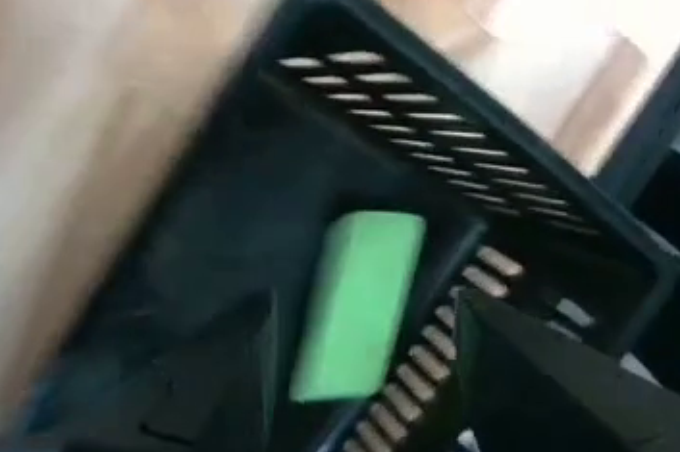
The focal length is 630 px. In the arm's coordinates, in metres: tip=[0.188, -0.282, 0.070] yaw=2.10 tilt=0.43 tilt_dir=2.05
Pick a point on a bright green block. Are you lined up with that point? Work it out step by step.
Bright green block: at (370, 249)
Where the gripper would land: (257, 208)
Gap right in the image ≈ 0.025 m
Gap up in the image ≈ -0.011 m
Image right, in the arm's axes = (cos(yaw), sin(yaw)) = (cos(2.10), sin(2.10)) = (-0.505, 0.863)
Image up, in the arm's axes = (-sin(yaw), cos(yaw)) = (-0.863, -0.505)
Move = gap right × image right + gap up × image up = 0.025 × (-0.505, 0.863) + (-0.011) × (-0.863, -0.505) = (-0.003, 0.027) m
Target = tip + move = (0.188, -0.282) + (-0.003, 0.027) = (0.185, -0.255) m
Distance to move = √((-0.003)² + 0.027²) = 0.027 m
Lined up (within 0.02 m)? 0.027 ≥ 0.02, so no
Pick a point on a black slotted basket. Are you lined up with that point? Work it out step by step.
Black slotted basket: at (353, 127)
Where the gripper would land: (257, 208)
Gap right in the image ≈ 0.026 m
Gap up in the image ≈ 0.018 m
Image right, in the arm's axes = (cos(yaw), sin(yaw)) = (cos(2.10), sin(2.10)) = (-0.505, 0.863)
Image up, in the arm's axes = (-sin(yaw), cos(yaw)) = (-0.863, -0.505)
Move = gap right × image right + gap up × image up = 0.026 × (-0.505, 0.863) + 0.018 × (-0.863, -0.505) = (-0.029, 0.013) m
Target = tip + move = (0.188, -0.282) + (-0.029, 0.013) = (0.159, -0.269) m
Distance to move = √((-0.029)² + 0.013²) = 0.032 m
Lined up (within 0.02 m)? 0.032 ≥ 0.02, so no
